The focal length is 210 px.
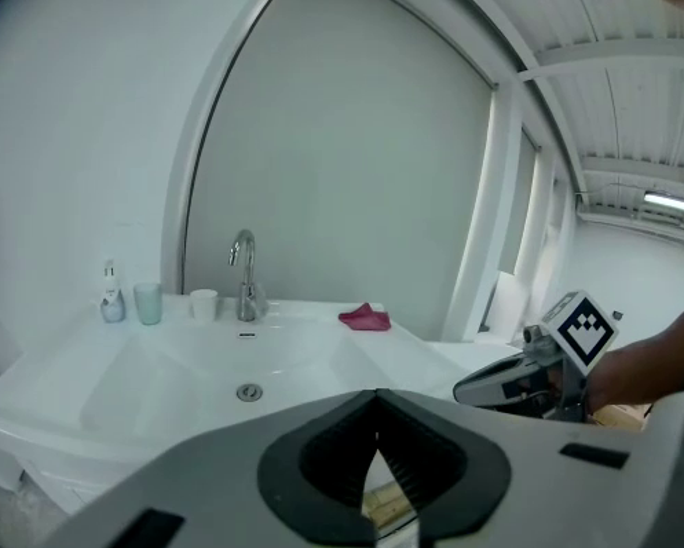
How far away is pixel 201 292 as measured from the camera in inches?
20.66

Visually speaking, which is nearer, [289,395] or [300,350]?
[289,395]

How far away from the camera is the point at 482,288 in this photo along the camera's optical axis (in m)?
1.228

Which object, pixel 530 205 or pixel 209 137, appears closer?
pixel 209 137

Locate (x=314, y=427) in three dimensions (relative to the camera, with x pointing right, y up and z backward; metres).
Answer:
(-0.012, -0.056, -0.065)

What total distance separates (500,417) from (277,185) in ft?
2.782

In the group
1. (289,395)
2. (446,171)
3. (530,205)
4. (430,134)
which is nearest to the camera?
(289,395)

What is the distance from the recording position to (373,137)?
845mm

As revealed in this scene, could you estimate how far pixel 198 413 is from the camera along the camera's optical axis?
1.231 feet

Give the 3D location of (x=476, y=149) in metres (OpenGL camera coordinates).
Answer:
(0.902, 0.888, -1.142)

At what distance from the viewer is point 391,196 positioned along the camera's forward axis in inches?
37.73

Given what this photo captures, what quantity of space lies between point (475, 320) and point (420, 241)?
29.54 inches

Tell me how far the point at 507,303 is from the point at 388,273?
1.716m

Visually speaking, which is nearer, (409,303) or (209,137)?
(209,137)

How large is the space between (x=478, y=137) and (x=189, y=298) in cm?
181.7

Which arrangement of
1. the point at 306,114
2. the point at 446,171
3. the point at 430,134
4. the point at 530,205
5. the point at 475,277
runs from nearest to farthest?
the point at 306,114, the point at 430,134, the point at 446,171, the point at 475,277, the point at 530,205

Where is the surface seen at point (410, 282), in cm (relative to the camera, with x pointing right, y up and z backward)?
(39.5, -5.0, -114.8)

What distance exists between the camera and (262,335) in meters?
0.568

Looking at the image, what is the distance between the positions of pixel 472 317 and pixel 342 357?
1.125 metres

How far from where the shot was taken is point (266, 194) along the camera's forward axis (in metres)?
0.739

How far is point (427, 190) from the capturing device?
104.3 centimetres

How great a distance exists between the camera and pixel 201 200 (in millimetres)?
653

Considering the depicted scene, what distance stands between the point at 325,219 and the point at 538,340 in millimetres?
805
